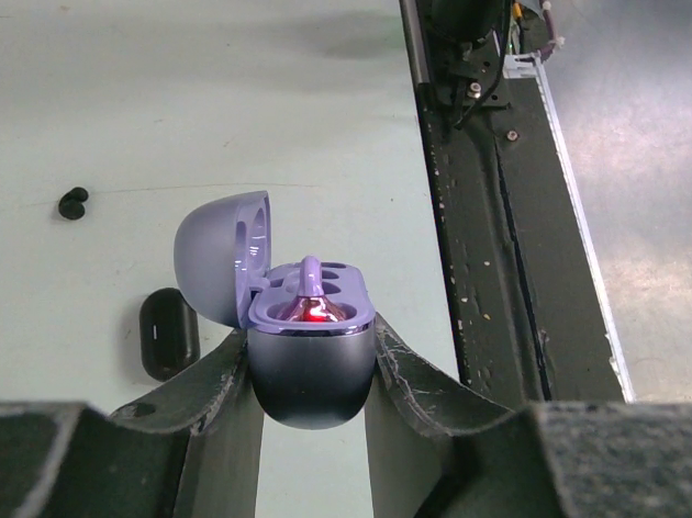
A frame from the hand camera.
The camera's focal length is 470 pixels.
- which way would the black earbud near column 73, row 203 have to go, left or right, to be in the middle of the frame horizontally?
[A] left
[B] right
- [B] right
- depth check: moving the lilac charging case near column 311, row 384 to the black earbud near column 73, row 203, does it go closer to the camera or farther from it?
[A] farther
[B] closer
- [A] farther
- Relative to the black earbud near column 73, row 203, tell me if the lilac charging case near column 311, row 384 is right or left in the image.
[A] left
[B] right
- [B] right
